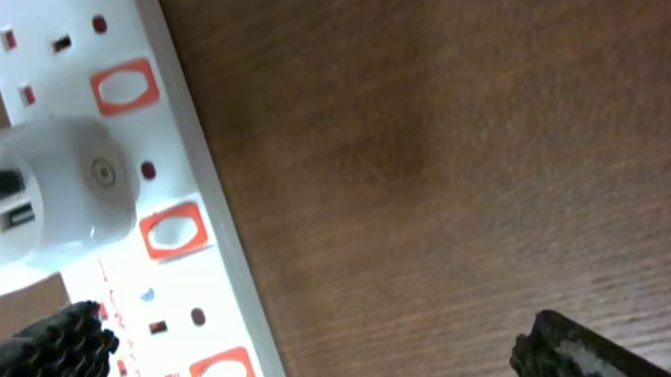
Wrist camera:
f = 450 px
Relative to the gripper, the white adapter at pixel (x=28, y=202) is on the left.
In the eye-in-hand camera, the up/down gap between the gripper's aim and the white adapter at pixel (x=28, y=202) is 0.9 centimeters up.
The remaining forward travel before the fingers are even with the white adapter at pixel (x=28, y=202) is 3.9 centimeters.
